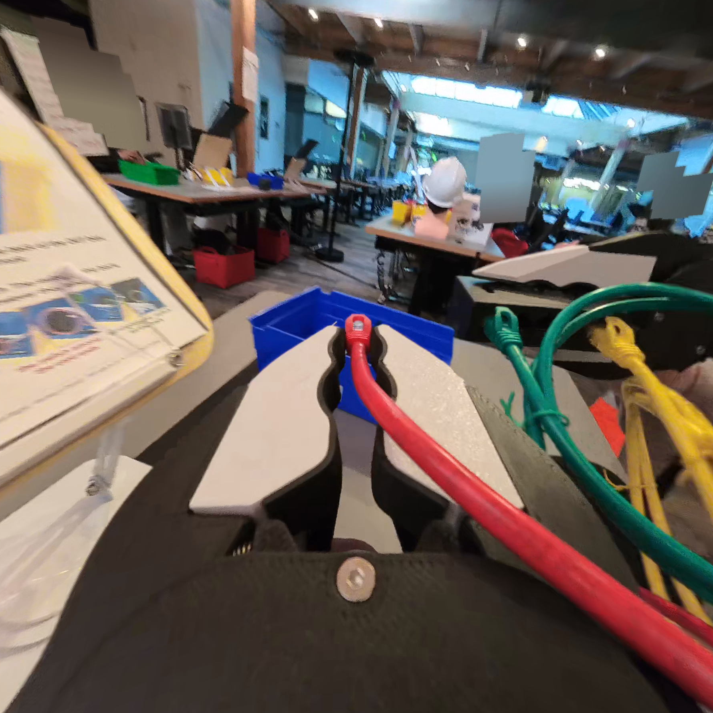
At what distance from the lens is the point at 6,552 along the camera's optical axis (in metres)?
0.267

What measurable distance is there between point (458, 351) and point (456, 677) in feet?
2.384

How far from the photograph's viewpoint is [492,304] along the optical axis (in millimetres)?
172

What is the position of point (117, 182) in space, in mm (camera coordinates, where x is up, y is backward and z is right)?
(1069, -1991, -1469)

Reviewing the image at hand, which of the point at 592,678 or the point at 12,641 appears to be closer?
the point at 592,678

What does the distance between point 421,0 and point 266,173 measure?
7.469 ft

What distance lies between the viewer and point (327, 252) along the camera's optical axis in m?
3.841

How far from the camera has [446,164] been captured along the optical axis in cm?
157.8

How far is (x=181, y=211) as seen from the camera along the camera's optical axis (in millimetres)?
2648

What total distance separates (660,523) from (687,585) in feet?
0.376

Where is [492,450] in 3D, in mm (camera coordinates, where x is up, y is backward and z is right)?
(-22, -74, 31)

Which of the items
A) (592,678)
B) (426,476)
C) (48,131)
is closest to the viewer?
(592,678)

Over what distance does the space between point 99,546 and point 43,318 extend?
0.216 m

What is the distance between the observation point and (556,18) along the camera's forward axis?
9.831 ft

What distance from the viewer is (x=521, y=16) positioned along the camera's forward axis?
3.050 m

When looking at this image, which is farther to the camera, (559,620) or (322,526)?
(322,526)

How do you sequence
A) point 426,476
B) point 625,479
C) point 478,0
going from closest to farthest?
1. point 426,476
2. point 625,479
3. point 478,0

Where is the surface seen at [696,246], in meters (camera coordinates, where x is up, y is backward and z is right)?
(0.063, -0.184, 0.196)

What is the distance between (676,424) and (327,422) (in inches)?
4.98

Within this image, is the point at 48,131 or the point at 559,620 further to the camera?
the point at 48,131

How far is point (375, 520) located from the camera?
13.68 inches

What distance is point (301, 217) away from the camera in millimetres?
4152

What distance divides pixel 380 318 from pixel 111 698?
0.591 metres
